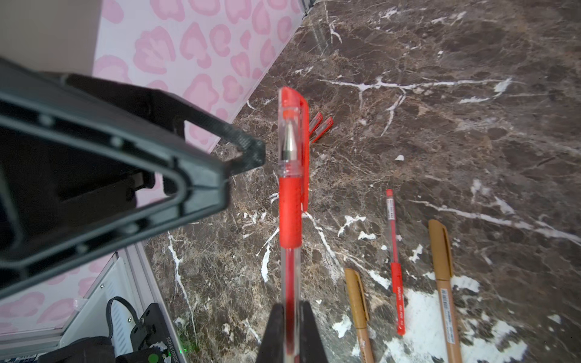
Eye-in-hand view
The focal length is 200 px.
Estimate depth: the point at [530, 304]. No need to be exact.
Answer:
About 18 centimeters
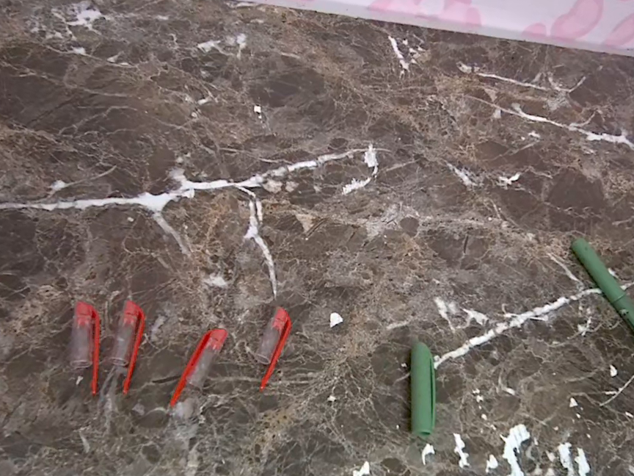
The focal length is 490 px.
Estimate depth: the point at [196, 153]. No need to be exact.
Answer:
About 37 centimeters
